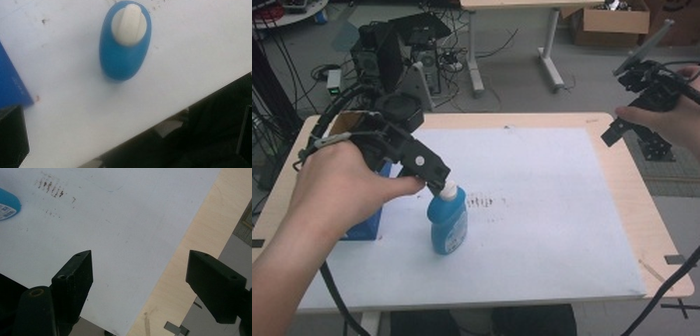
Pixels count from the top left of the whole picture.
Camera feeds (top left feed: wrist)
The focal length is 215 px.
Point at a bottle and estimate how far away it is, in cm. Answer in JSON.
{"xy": [125, 40], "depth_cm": 19.8}
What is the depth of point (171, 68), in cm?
38.8
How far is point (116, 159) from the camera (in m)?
0.539
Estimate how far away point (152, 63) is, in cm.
38.7
